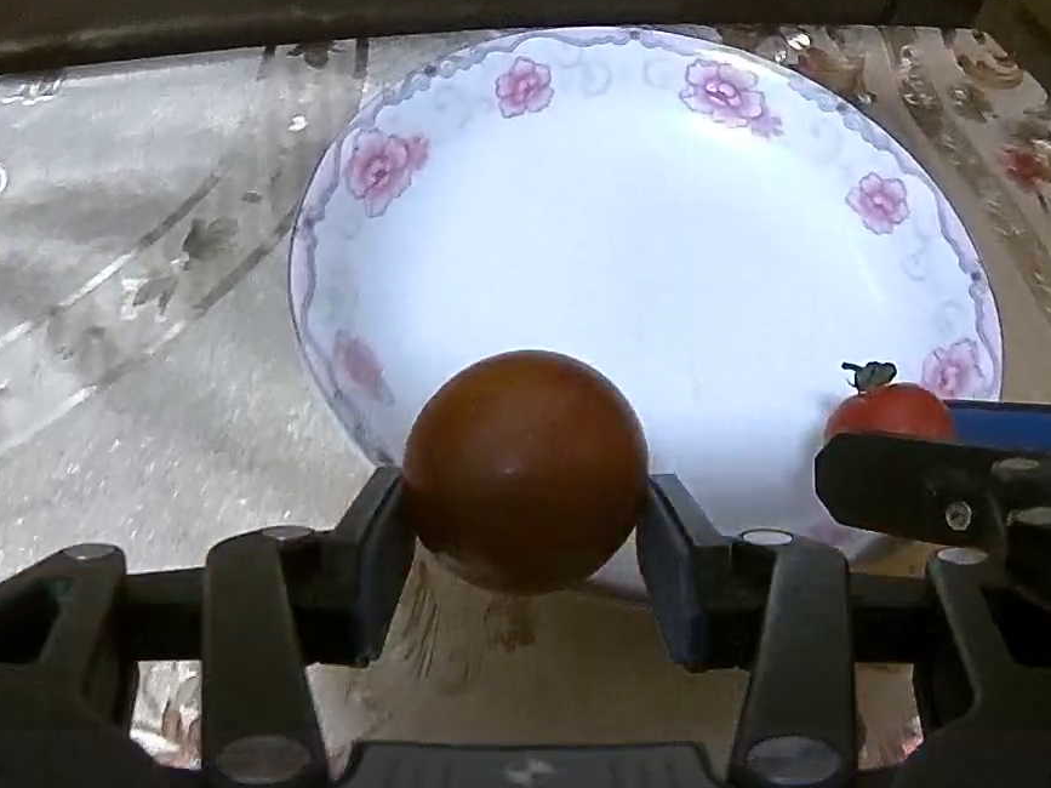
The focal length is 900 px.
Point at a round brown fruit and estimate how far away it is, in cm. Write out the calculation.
Position in the image: (525, 469)
Edge pixels: (459, 572), (594, 370)
Span in pixels = sqrt((594 - 459)^2 + (572 - 370)^2) = 243 px
Real span: about 3.8 cm
Distance from the camera = focal length * real span / span in pixels = 900 * 3.8 / 243 = 14.1 cm
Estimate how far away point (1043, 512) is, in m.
0.108
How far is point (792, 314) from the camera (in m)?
0.243
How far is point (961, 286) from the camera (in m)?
0.224
